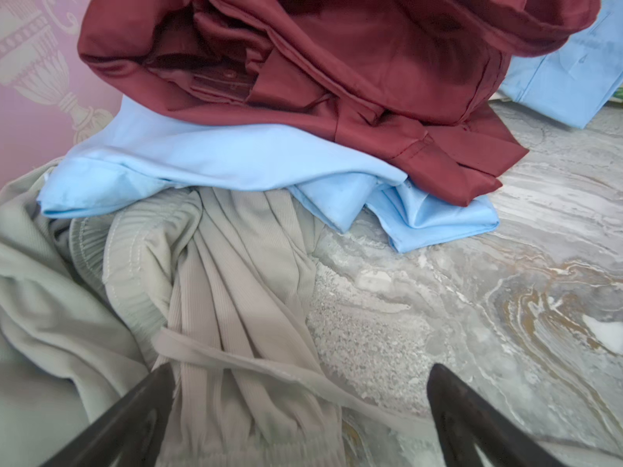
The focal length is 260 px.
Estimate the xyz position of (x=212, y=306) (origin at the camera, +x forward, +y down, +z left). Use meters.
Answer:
(0.133, 0.035, 0.051)

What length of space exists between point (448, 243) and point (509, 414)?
95mm

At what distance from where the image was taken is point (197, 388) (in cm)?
10.6

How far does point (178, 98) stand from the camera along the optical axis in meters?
0.17

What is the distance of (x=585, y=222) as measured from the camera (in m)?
0.19

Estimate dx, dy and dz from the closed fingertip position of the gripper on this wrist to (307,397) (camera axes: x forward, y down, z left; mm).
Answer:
(24, 19, -3)

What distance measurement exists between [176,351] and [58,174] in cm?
10.7

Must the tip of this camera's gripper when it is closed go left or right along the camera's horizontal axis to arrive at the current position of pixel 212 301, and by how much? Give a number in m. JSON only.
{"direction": "left", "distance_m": 0.047}

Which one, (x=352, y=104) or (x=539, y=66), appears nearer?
(x=352, y=104)

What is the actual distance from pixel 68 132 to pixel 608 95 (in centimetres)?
49.3

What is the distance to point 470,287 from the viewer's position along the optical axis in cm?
17.6

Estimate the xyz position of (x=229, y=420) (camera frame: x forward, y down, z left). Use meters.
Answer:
(0.106, 0.071, 0.033)

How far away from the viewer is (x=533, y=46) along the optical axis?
0.517ft

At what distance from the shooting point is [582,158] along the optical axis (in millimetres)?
219

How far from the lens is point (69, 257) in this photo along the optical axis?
168mm

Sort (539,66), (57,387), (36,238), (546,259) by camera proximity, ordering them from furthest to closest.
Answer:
(539,66) → (546,259) → (36,238) → (57,387)

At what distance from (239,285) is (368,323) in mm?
85

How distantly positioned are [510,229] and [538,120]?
0.12 m

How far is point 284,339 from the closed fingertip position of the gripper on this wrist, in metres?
0.04

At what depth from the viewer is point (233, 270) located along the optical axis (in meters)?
0.15

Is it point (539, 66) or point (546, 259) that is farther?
point (539, 66)

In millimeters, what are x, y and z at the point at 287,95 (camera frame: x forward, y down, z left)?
(164, -82, 16)

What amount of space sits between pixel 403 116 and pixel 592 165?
0.15 metres

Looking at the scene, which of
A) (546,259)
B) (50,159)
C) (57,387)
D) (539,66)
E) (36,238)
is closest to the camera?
(57,387)

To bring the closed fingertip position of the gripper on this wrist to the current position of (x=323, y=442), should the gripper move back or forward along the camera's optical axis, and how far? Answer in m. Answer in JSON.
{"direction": "forward", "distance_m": 0.019}

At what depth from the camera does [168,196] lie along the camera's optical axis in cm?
16.1
